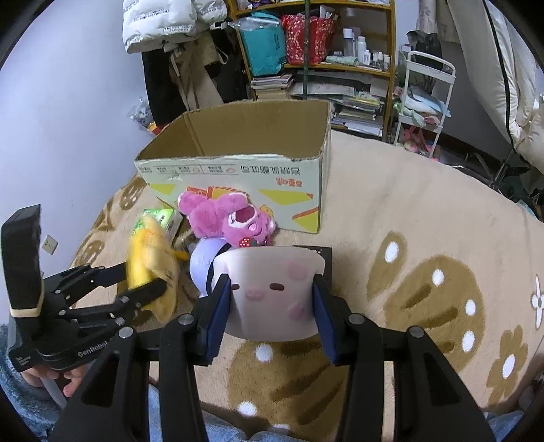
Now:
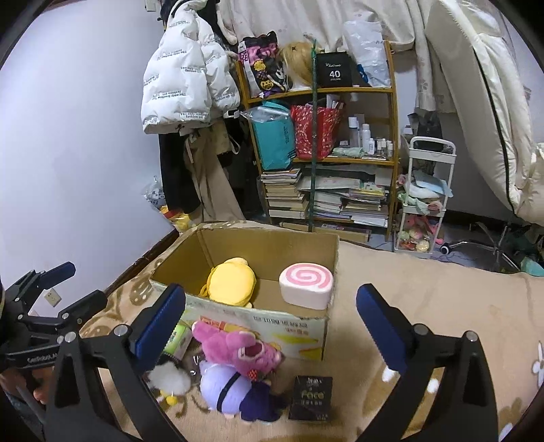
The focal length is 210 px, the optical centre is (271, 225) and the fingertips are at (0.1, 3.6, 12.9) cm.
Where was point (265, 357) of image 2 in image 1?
[258, 222]
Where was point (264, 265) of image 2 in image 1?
[253, 141]
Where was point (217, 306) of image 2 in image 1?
[202, 164]
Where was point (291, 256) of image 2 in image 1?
[281, 128]
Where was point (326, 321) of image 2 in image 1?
[320, 164]
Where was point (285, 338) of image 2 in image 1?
[277, 196]
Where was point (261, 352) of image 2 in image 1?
[254, 217]
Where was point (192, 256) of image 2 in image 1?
[179, 140]
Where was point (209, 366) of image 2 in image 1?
[198, 243]
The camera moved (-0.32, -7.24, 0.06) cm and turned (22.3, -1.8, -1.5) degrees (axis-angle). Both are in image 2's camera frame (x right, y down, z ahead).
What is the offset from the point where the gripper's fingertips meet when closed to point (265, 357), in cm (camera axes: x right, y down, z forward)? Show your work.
In image 1: (258, 222)
Lens distortion: too large to triangulate
Estimated depth ≈ 20.8 cm
Right of the camera ≈ -0.7 cm
Down from the camera ≈ 15.1 cm
From the fingertips = (right, down, depth) − fingertips = (-0.7, 15.1, 20.8) − (0.1, 3.6, 12.9) = (-0.8, 11.5, 7.9) cm
Between the fingers? no
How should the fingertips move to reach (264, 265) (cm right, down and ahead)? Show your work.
In image 1: (253, 141)
Lens distortion: too large to triangulate
Estimated depth ≈ 35.9 cm
Right of the camera = (x − centre x) × depth ÷ focal length = (264 − 271) × 35.9 ÷ 210 = -1.2 cm
Down from the camera = (y − centre y) × depth ÷ focal length = (265 − 225) × 35.9 ÷ 210 = 6.8 cm
From the fingertips = (right, down, depth) − fingertips = (-1.2, 6.8, 35.9) − (0.1, 3.6, 12.9) = (-1.3, 3.2, 23.0) cm
Between the fingers? no
